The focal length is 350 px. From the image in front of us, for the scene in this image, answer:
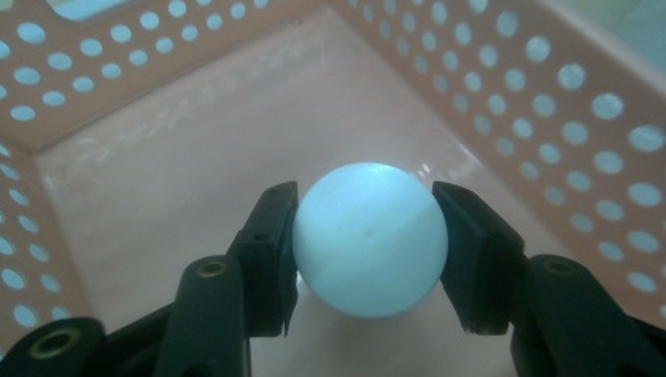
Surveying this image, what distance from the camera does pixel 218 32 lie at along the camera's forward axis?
197 millimetres

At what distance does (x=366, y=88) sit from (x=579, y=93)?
10.7 cm

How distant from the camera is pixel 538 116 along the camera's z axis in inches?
5.44

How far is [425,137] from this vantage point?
18.7 centimetres

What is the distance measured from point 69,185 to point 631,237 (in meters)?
0.256

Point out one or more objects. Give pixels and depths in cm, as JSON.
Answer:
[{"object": "white ball", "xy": [369, 239], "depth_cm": 7.5}]

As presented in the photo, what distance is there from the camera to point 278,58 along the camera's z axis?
20.7 cm

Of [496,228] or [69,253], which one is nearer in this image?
[496,228]

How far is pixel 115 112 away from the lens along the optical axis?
19.3cm

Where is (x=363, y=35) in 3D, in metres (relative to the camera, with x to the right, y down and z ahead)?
(0.018, -0.093, 0.209)

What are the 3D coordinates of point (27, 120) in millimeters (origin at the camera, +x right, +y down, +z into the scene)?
(-153, -34, 172)

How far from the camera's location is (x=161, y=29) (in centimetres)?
17.9

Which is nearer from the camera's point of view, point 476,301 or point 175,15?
point 476,301

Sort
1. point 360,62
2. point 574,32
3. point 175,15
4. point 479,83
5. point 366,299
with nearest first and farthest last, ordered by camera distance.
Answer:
point 366,299
point 574,32
point 479,83
point 175,15
point 360,62

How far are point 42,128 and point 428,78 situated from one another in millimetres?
203

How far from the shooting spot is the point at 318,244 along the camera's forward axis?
2.97 inches

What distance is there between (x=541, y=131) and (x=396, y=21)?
0.090 meters

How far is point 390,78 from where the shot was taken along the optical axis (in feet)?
0.659
